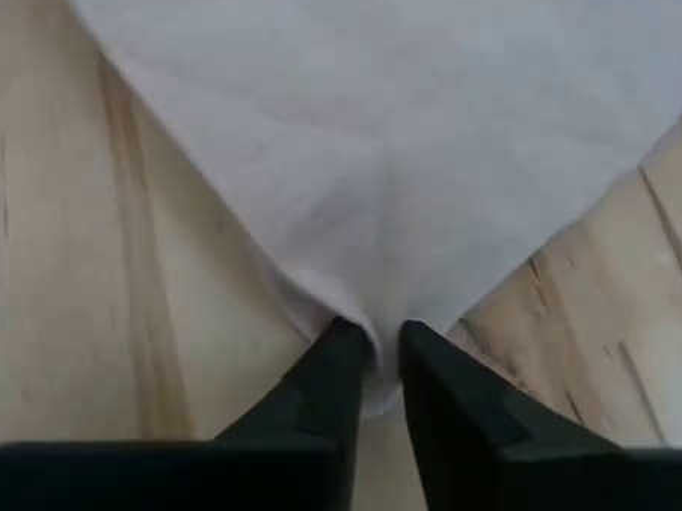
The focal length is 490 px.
### Is the spot at pixel (474, 305) at less than 70 mm from the camera? Answer in JSON.
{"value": false}

### What is the Euclidean distance between the spot at pixel (390, 104) and the spot at pixel (516, 345)? I need it in mm. Answer in JSON.
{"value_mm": 71}

### Compute the depth of the spot at pixel (516, 345) in camera coordinates. I need it in mm. Answer in JSON.
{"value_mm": 126}

### Estimate how far from the lens the spot at pixel (245, 198) is. I need it in mm. Answer in JSON.
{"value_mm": 109}

### does the camera sit more than 62 mm from the spot at pixel (370, 223)
Answer in JSON.
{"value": true}

### Give me the range from the camera to the spot at pixel (390, 104). I need it in mm. Answer in JSON.
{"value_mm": 128}

